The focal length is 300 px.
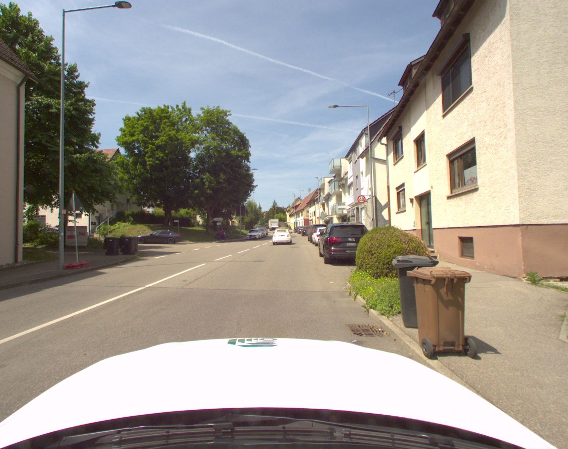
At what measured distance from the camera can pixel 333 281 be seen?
8.60m

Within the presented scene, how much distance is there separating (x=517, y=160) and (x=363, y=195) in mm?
15159

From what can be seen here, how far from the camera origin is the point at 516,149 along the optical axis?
23.8 feet

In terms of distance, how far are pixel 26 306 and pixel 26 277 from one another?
457cm

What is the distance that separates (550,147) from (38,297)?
11.8 meters

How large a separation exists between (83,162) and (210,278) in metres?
12.6

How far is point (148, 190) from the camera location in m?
35.9

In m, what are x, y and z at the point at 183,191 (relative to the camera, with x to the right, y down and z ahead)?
(-12.83, -4.11, 36.88)

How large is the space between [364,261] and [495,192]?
3.69m

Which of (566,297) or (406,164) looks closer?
(566,297)

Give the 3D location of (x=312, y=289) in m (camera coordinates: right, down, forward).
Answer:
(0.64, 1.57, 7.65)

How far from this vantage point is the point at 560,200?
7195mm

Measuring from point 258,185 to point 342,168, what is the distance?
1599 cm

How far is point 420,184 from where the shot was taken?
1369 centimetres

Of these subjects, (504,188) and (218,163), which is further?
(218,163)

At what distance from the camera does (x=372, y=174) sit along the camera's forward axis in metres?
23.2

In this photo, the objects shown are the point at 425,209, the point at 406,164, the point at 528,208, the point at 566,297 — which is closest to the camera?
the point at 566,297

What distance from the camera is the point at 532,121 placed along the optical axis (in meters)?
7.26

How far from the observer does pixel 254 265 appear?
12252 millimetres

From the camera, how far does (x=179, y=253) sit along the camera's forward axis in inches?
749

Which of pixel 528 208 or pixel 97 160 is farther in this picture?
pixel 97 160

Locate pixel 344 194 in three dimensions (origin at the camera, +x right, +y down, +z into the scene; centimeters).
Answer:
(714, -368, 3831)

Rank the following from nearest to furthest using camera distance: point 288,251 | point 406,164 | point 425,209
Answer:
1. point 425,209
2. point 406,164
3. point 288,251
